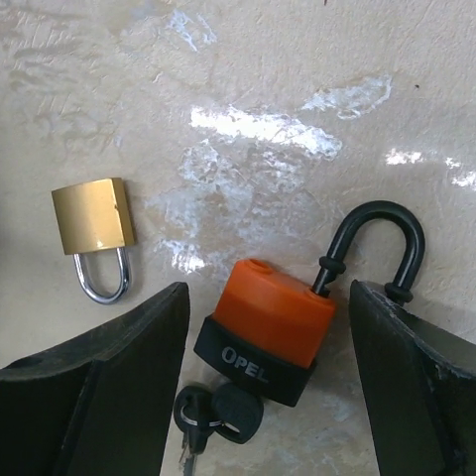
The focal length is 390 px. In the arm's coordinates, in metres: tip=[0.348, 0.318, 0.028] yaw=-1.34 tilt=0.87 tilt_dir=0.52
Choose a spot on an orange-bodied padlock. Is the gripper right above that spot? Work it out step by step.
Orange-bodied padlock: at (274, 302)
Where the gripper would land: (267, 290)
Gap right in the image ≈ 0.005 m
Gap up in the image ≈ -0.003 m
Image right, in the arm's axes = (cos(yaw), sin(yaw)) = (cos(-1.34), sin(-1.34)) = (0.229, -0.973)
Image up, in the arm's axes = (-sin(yaw), cos(yaw)) = (0.973, 0.229)
Move = gap right × image right + gap up × image up = 0.005 × (0.229, -0.973) + (-0.003) × (0.973, 0.229) = (-0.002, -0.006) m
Target = tip + move = (0.348, 0.318) + (-0.002, -0.006) = (0.346, 0.312) m
Length of the move = √((-0.002)² + (-0.006)²) = 0.006 m
Lined up (within 0.02 m)? 0.006 < 0.02, so yes
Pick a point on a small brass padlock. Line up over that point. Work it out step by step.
Small brass padlock: at (95, 216)
Where the gripper would land: (267, 290)
Gap right in the image ≈ -0.081 m
Gap up in the image ≈ 0.028 m
Image right, in the arm's axes = (cos(yaw), sin(yaw)) = (cos(-1.34), sin(-1.34)) = (0.229, -0.973)
Image up, in the arm's axes = (-sin(yaw), cos(yaw)) = (0.973, 0.229)
Move = gap right × image right + gap up × image up = -0.081 × (0.229, -0.973) + 0.028 × (0.973, 0.229) = (0.009, 0.085) m
Target = tip + move = (0.348, 0.318) + (0.009, 0.085) = (0.357, 0.403) m
Length of the move = √(0.009² + 0.085²) = 0.085 m
Lined up before moving (within 0.02 m)? 0.085 ≥ 0.02, so no
